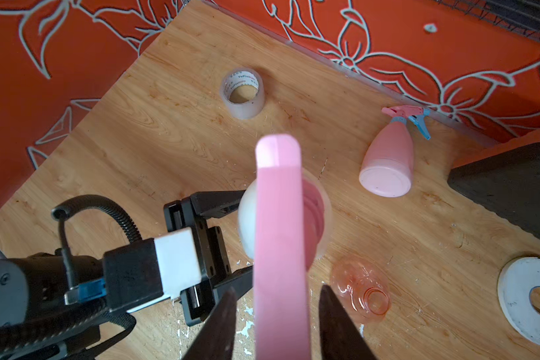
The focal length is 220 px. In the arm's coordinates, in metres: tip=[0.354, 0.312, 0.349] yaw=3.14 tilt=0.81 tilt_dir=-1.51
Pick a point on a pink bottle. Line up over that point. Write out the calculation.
Pink bottle: at (387, 157)
Where the gripper would land: (280, 298)
Offset right in the image ≈ 0.158 m
Offset up in the image ≈ 0.161 m
Image right, in the arm's axes = (cos(yaw), sin(yaw)) = (cos(3.14), sin(3.14)) = (-1.000, 0.002)
Image up, in the arm's axes = (-sin(yaw), cos(yaw)) = (-0.002, -1.000)
Move = offset right * image right + offset up * image up = 0.158 * (-1.000, 0.002) + 0.161 * (-0.002, -1.000) = (-0.158, -0.161) m
New position = tip + move = (0.354, 0.312) + (-0.158, -0.161) = (0.196, 0.151) m
Length of the move = sqrt((-0.158)^2 + (-0.161)^2) = 0.226 m
Already lined up (within 0.02 m)? 0.226 >= 0.02, so no
